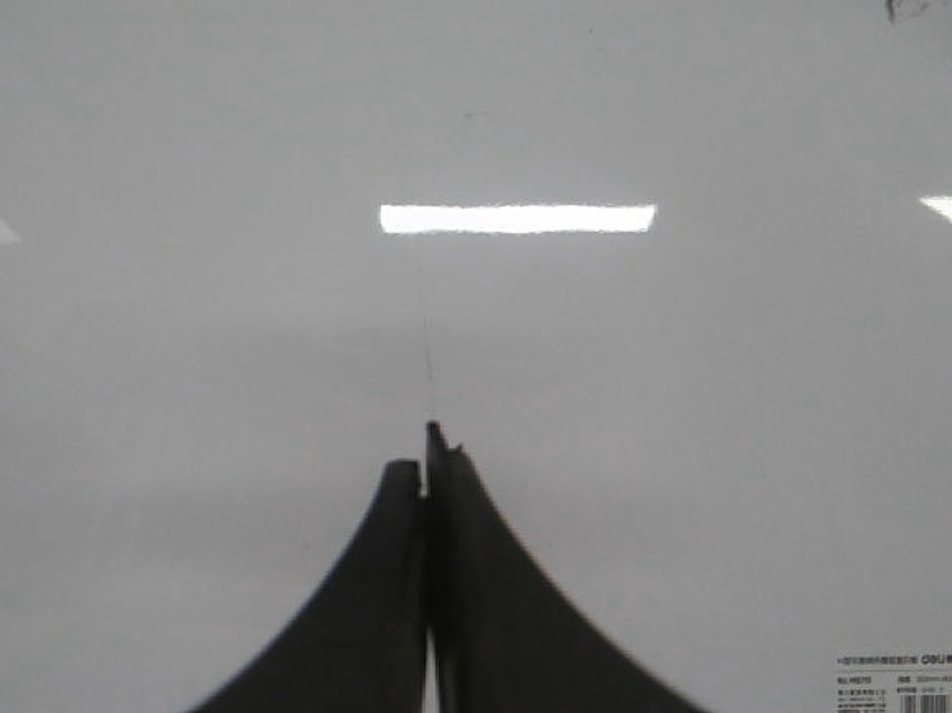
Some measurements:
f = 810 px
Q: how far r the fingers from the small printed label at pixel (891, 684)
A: 0.294 metres away.
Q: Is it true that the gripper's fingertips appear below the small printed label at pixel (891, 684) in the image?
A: No.
